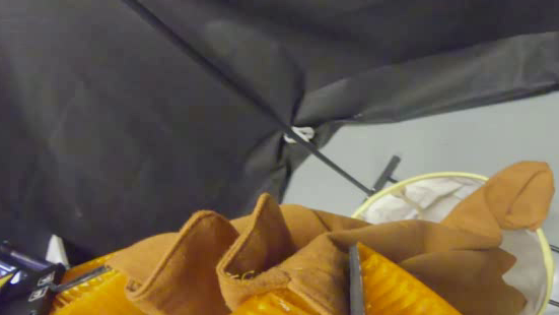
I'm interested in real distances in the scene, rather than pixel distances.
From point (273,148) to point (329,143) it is 1.2 ft.
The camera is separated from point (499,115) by 3.2 ft.
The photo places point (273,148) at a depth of 4.2 ft.
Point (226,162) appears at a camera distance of 4.1 ft.
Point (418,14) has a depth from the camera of 2.6 ft.
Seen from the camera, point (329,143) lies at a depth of 5.0 ft.
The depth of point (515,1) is 2.1 ft.
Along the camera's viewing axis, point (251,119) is 3.9 ft out.
